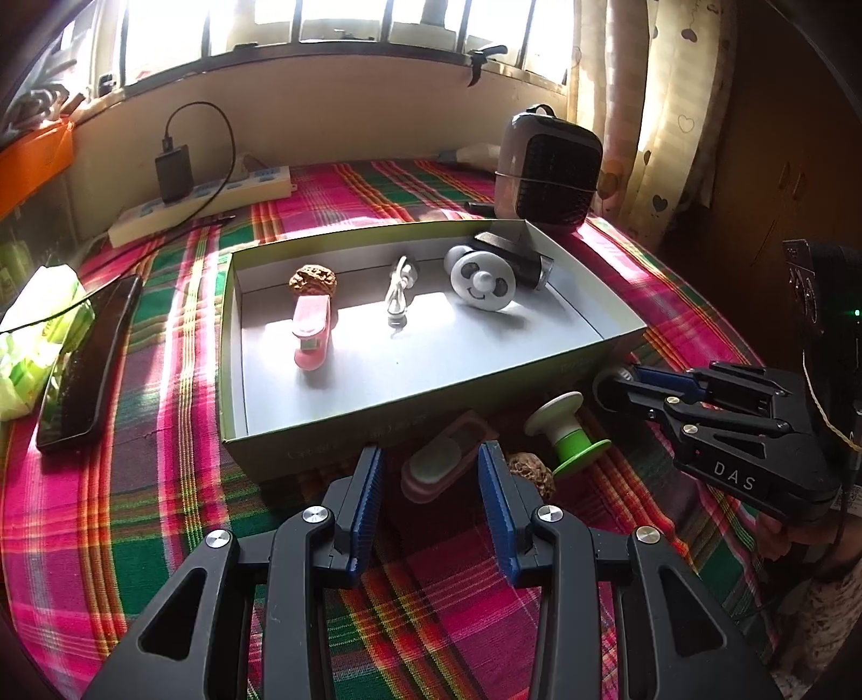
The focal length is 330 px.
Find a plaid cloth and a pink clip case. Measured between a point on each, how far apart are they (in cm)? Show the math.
Plaid cloth: at (161, 442), depth ≈ 12.7 cm
Pink clip case: at (443, 467), depth ≈ 12.7 cm
Difference in the image plane ≈ 14.4 cm
Depth difference = 12.7 - 12.7 = 0.0 cm
Total distance = √(difference in the image plane² + depth difference²) = √(14.4² + 0.0²) = 14.4 cm
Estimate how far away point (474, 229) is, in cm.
25.0
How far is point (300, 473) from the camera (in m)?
0.133
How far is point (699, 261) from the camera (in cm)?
73.0
